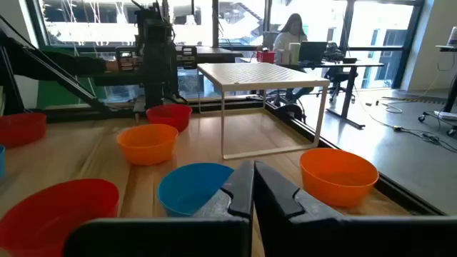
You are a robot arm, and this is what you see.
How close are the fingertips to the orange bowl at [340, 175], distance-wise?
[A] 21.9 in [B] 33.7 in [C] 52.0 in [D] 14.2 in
[D] 14.2 in

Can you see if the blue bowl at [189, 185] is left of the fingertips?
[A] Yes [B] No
[A] Yes

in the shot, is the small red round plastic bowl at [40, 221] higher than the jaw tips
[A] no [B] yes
[A] no

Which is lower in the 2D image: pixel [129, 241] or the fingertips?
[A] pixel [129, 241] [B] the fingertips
[A] pixel [129, 241]

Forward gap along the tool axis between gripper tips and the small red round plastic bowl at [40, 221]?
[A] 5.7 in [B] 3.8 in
[A] 5.7 in

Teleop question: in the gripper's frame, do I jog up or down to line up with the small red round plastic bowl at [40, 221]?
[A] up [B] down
[B] down

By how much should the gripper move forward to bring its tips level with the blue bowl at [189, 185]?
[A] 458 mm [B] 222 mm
[B] 222 mm

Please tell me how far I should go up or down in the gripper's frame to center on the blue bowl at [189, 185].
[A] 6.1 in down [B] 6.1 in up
[A] 6.1 in down

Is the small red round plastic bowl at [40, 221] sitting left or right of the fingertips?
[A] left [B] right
[A] left

